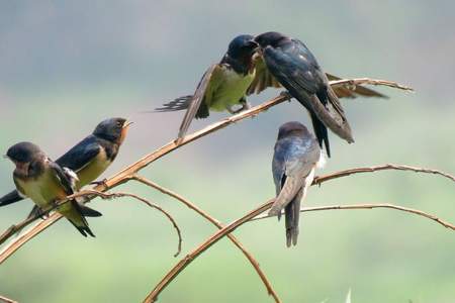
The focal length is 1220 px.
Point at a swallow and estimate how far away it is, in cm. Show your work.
Pixel: (293, 173)
Opposite edges: (286, 244), (298, 122)
Apparent size = √((298 - 286)² + (244 - 122)²) = 123 px
Real size ≈ 12.1 cm
Distance from the camera = focal length × real size / apparent size = 1220 × 12.1 / 123 = 120.0 cm
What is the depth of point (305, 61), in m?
1.293
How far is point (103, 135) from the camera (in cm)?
149.9
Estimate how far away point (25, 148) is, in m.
1.228
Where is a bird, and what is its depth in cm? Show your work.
Pixel: (240, 85)
Opposite edges: (155, 109), (383, 95)
Apparent size = √((383 - 155)² + (109 - 95)²) = 228 px
Real size ≈ 30.1 cm
Distance from the camera = focal length × real size / apparent size = 1220 × 30.1 / 228 = 161.1 cm
